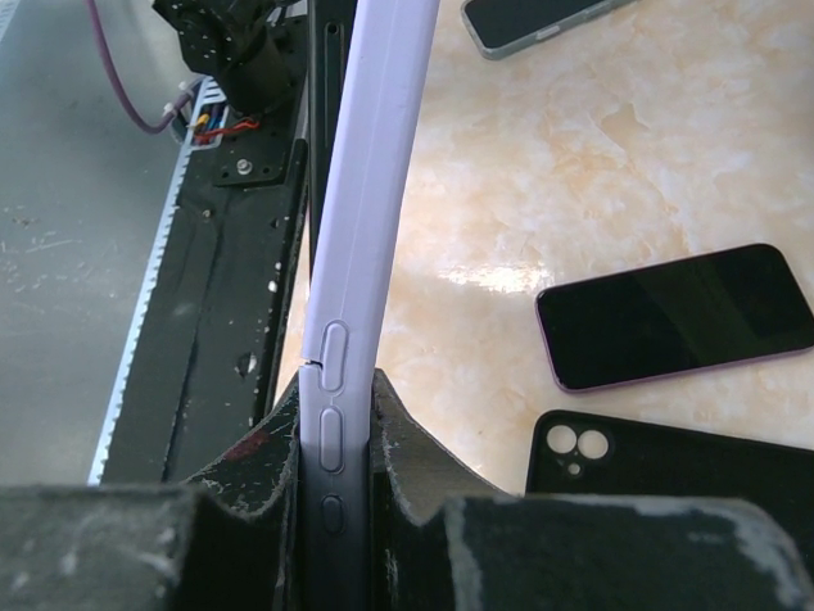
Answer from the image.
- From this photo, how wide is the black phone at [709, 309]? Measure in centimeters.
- Around 6.9 centimeters across.
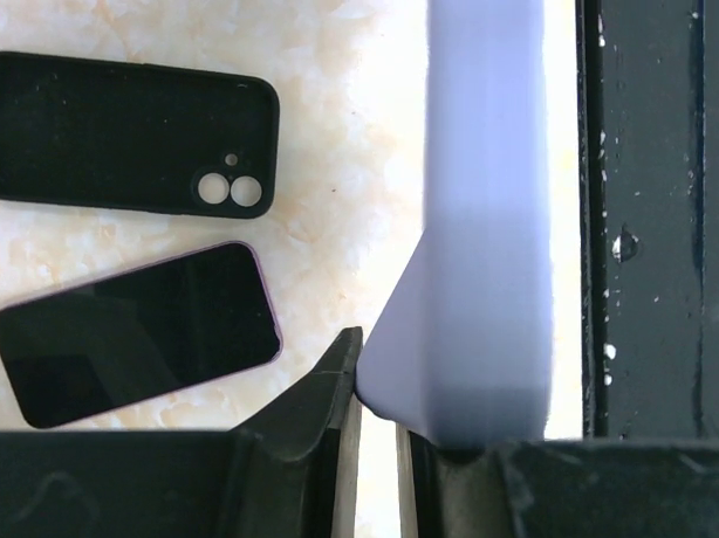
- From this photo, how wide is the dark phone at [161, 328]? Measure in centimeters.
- Around 7.0 centimeters across.
